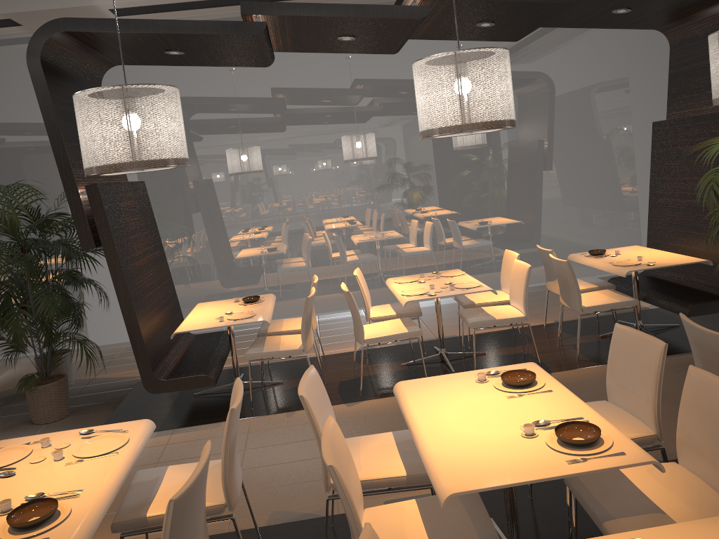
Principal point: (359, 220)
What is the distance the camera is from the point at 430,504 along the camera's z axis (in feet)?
8.18

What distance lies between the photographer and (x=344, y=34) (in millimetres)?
5326

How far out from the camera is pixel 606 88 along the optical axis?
8.04 metres

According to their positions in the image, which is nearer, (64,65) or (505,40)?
(64,65)

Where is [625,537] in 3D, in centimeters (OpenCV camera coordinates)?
(75, 89, 175)

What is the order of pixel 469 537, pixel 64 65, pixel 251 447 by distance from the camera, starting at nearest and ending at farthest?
pixel 469 537
pixel 251 447
pixel 64 65

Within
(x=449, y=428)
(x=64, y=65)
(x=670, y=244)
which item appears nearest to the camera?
(x=449, y=428)

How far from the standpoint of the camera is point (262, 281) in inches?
308

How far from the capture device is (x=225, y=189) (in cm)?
769

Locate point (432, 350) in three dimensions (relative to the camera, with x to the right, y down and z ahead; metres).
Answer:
(0.71, 1.27, 6.07)

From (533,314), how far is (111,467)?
17.4 ft

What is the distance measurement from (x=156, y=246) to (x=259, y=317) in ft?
4.68

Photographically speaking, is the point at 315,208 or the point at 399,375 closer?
the point at 399,375

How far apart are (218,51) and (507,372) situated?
369 cm

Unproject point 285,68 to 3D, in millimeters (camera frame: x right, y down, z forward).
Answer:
(-913, -1877, 7650)

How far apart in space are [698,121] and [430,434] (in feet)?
15.1

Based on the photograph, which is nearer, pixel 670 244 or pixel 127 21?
pixel 127 21

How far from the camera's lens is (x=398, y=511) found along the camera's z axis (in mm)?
2478

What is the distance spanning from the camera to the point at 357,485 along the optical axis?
2456 mm

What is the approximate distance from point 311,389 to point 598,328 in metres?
4.12

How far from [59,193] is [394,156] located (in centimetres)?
412

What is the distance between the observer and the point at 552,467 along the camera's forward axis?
7.14ft

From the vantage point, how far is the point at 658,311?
6.48 m
